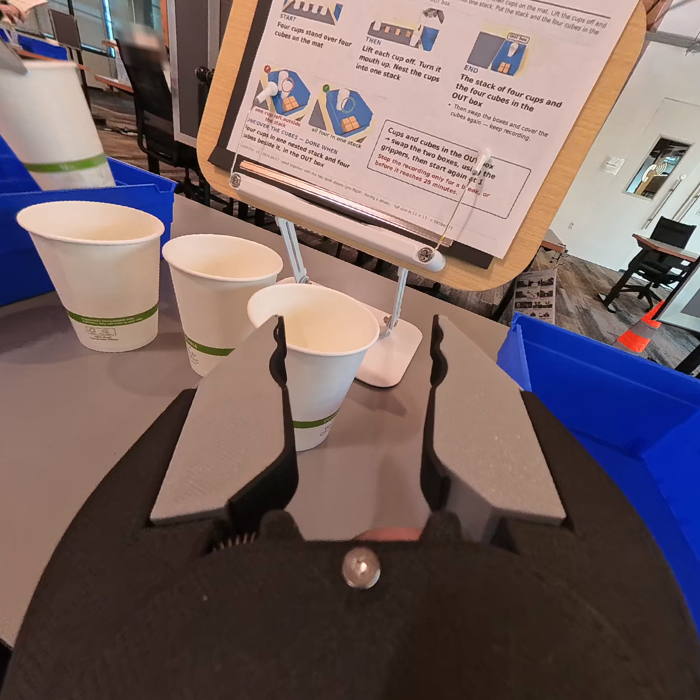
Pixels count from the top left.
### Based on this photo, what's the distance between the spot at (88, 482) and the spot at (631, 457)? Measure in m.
Approx. 0.497 m.

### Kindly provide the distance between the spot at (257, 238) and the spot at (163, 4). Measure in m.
Approx. 6.920 m.

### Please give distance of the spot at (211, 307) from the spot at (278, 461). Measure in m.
Approx. 0.204 m.

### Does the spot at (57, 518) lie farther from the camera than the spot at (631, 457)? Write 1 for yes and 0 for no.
0

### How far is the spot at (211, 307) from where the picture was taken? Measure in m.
Approx. 0.247 m.

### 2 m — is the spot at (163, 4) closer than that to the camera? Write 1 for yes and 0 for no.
0

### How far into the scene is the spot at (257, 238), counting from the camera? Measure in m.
Approx. 0.613 m.

